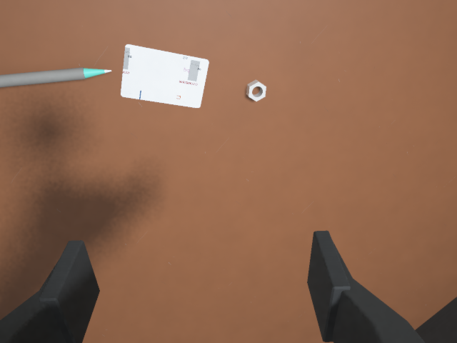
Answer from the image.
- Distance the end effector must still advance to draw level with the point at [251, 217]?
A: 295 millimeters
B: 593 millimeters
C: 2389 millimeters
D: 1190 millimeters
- A: 295 millimeters
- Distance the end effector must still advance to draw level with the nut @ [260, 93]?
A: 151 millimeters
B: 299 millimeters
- B: 299 millimeters
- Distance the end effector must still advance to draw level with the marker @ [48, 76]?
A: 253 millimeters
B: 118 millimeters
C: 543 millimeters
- A: 253 millimeters
